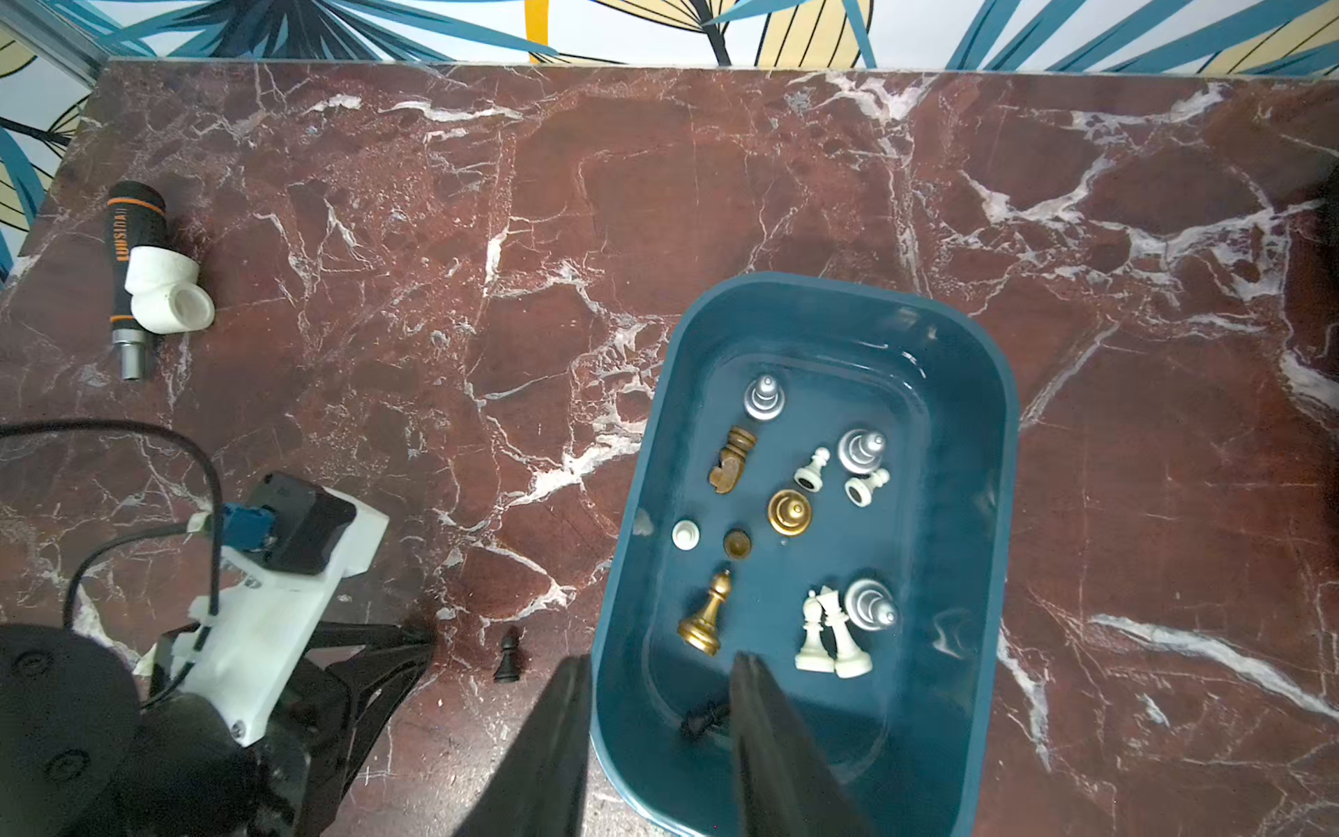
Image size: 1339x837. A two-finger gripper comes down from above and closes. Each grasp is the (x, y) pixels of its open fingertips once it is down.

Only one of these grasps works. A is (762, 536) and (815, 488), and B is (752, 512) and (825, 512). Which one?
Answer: B

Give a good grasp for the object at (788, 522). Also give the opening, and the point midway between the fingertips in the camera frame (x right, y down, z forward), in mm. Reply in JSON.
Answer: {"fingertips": [[764, 465], [812, 566]], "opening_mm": 60, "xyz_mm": [78, 57, 279]}

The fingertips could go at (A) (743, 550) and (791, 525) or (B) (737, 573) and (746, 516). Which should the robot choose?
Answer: B

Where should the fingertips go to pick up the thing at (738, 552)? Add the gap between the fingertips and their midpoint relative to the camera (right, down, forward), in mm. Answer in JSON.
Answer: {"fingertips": [[708, 535], [766, 557]], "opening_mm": 35, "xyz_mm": [47, 74, 279]}

